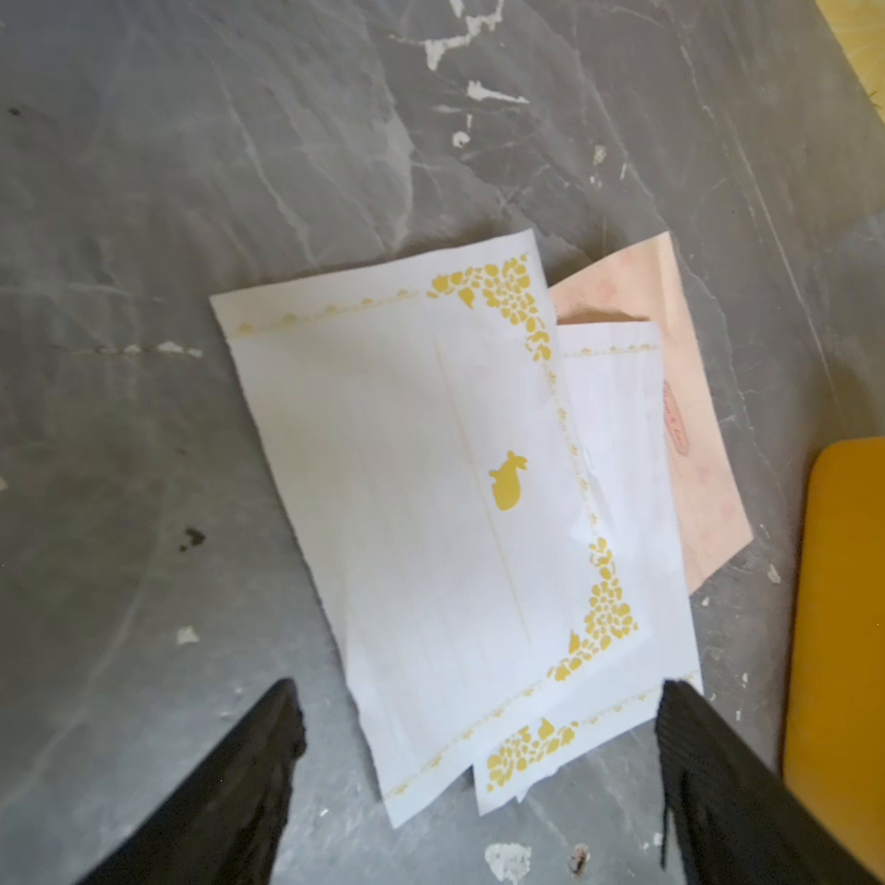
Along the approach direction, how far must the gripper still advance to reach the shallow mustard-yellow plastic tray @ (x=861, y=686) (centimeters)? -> approximately 10.2 centimeters
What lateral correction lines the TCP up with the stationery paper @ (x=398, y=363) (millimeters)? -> 23 millimeters left
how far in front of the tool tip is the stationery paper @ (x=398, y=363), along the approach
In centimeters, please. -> approximately 7.9 centimeters
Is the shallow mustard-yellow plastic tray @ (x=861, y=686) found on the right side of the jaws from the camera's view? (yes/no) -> yes
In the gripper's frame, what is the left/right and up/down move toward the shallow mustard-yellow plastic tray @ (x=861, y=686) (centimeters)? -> 19.2 centimeters right, 12.9 centimeters down
